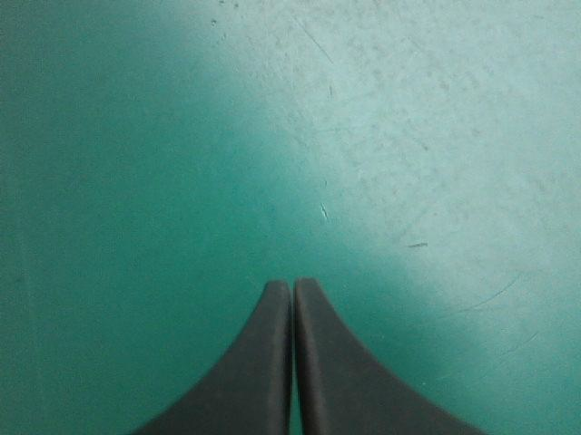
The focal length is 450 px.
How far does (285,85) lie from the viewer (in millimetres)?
259

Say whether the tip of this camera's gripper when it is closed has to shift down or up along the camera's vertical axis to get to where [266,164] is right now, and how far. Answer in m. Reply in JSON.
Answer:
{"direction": "up", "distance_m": 0.049}

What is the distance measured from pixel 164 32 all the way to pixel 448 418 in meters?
0.277

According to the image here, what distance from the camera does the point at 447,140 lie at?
233 mm

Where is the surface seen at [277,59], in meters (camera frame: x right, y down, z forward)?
(-0.006, -0.080, 0.263)

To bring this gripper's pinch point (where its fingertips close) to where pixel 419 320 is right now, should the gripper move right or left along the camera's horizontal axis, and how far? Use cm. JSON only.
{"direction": "right", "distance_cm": 6.4}

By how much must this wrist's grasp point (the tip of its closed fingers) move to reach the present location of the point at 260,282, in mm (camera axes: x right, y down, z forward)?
(-16, 16, 123)

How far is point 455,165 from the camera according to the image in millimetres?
230

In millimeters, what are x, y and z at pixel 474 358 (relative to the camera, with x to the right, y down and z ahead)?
(88, 77, 213)

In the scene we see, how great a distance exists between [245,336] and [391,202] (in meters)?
0.161

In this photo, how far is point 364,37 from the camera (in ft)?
0.830

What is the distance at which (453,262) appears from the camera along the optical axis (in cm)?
22.2

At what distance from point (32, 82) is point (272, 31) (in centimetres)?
16.5

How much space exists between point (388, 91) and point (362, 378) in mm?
197

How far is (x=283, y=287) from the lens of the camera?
110 millimetres

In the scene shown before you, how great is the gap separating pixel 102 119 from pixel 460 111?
211 mm

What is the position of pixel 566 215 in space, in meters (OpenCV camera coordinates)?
(0.132, 0.009, 0.214)

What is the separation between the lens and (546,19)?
0.232m

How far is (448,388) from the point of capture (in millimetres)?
213

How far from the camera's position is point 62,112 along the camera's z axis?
291 millimetres

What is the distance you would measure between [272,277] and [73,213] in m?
0.132

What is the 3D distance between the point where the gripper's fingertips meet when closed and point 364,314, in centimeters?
11.8
